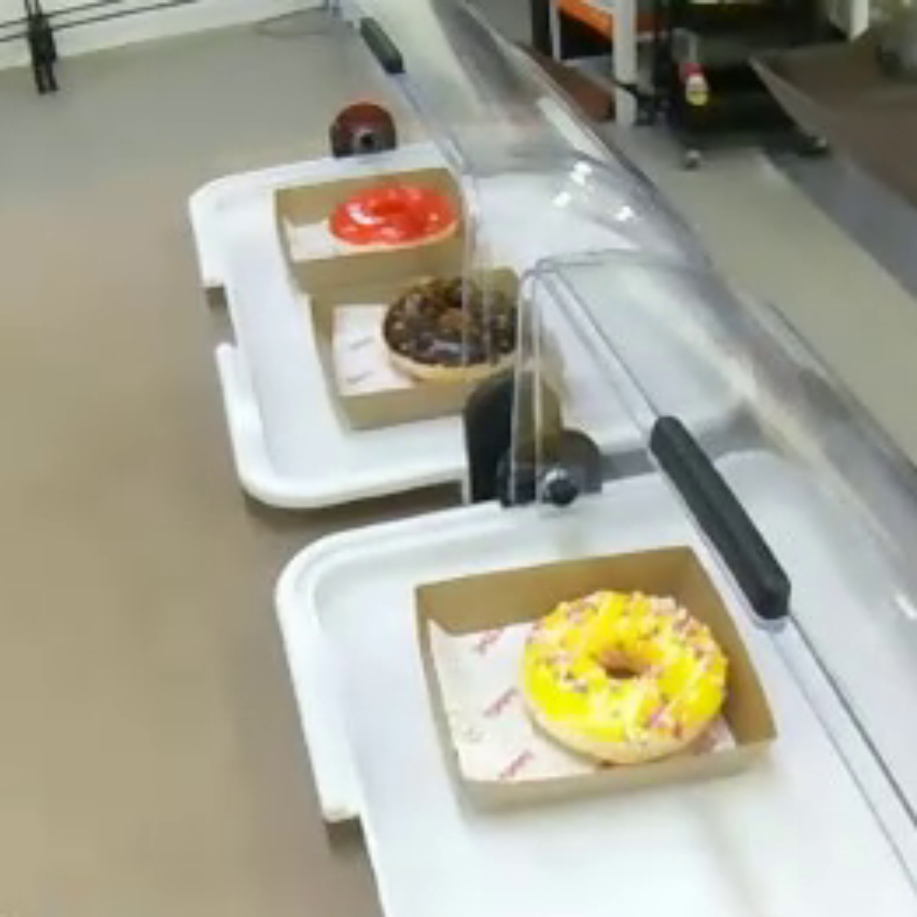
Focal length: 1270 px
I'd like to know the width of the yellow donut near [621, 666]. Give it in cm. 9.2
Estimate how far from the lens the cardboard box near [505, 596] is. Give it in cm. 62.2
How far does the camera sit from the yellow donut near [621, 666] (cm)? 57.9
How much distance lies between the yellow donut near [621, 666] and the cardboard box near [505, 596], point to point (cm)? 7.3
